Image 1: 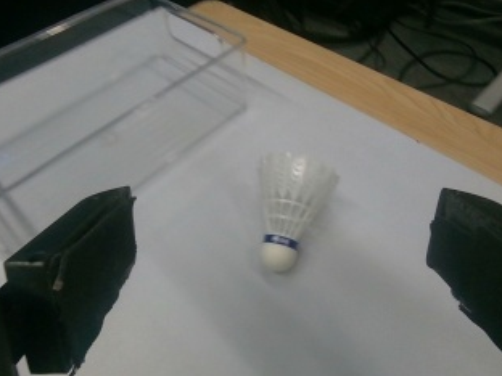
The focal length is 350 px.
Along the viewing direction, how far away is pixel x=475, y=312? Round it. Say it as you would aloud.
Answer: eight centimetres
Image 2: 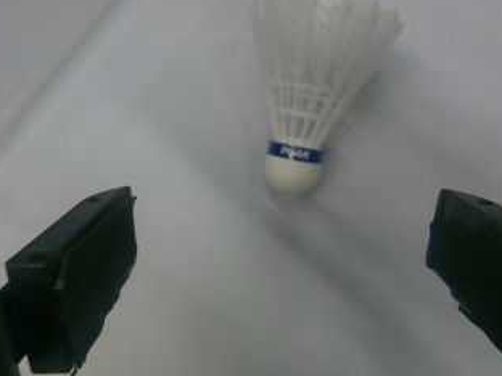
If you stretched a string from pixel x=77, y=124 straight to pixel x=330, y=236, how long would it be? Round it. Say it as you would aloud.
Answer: fourteen centimetres
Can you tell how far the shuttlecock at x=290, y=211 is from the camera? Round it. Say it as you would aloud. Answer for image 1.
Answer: twenty-five centimetres
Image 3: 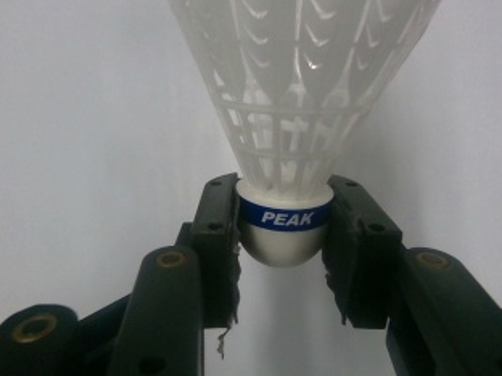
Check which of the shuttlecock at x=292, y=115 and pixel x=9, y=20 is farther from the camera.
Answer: pixel x=9, y=20
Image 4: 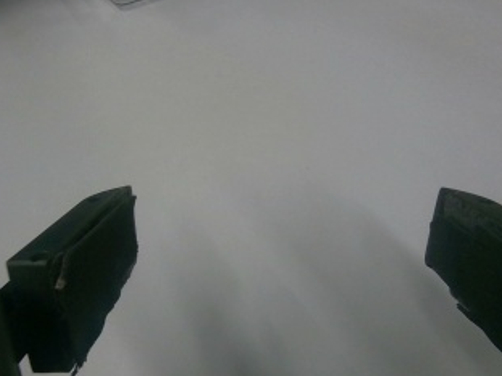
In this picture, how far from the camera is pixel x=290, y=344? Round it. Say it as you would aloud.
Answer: fourteen centimetres
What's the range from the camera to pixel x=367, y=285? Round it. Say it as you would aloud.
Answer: fifteen centimetres
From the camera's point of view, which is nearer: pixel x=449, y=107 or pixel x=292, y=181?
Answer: pixel x=292, y=181
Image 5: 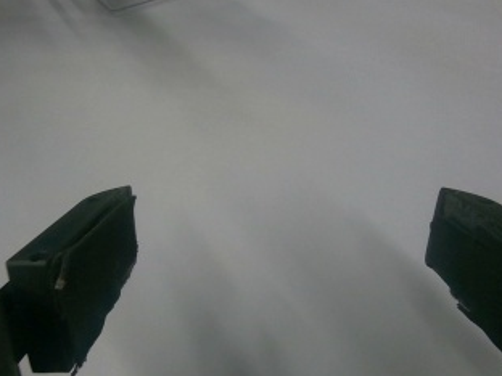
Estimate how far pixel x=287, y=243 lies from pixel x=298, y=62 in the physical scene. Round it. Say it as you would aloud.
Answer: sixteen centimetres
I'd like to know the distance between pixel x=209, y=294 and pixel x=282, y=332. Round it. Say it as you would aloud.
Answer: three centimetres
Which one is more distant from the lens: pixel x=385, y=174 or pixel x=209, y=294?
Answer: pixel x=385, y=174
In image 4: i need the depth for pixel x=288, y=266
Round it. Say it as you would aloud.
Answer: sixteen centimetres
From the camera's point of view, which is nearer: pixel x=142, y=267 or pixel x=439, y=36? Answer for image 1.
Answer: pixel x=142, y=267
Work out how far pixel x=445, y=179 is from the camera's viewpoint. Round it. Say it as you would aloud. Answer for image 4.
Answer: nineteen centimetres
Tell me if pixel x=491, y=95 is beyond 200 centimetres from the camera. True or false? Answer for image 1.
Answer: false
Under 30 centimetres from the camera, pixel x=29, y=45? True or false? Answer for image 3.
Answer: true
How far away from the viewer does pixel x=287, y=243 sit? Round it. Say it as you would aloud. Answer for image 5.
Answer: seventeen centimetres
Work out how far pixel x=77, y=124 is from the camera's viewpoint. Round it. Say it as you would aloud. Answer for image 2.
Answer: eighteen centimetres
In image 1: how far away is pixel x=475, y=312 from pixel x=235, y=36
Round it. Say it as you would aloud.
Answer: twenty-nine centimetres
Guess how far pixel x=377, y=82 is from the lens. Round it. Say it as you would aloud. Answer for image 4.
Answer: twenty-four centimetres
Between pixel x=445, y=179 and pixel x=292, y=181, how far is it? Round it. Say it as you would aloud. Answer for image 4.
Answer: eight centimetres
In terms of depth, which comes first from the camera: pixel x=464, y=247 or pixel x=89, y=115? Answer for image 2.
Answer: pixel x=464, y=247
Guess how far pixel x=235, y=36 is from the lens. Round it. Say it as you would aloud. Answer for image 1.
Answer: thirty-one centimetres
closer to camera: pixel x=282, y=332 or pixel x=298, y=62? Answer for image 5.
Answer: pixel x=282, y=332
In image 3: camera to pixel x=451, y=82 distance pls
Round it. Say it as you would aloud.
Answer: nineteen centimetres
